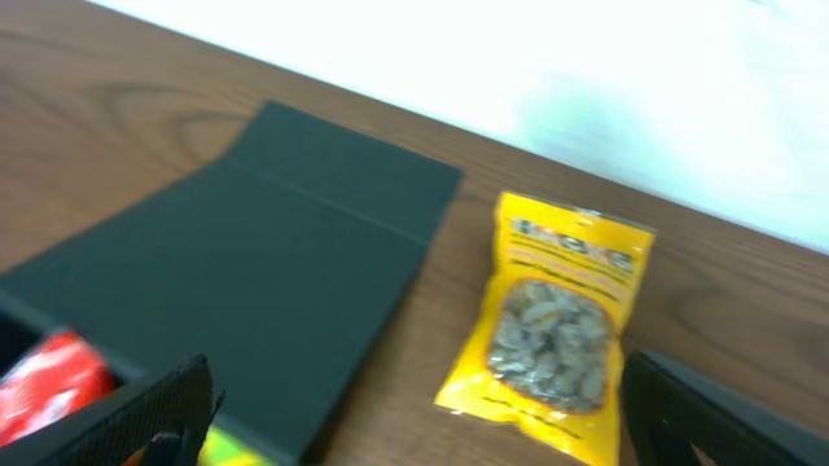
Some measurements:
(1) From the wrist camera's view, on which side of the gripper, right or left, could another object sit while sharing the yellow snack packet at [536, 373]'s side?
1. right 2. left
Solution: 1.
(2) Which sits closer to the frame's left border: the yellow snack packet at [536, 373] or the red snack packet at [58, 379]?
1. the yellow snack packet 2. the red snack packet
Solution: 2.
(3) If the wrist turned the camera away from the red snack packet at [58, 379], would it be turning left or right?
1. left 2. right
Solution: 2.
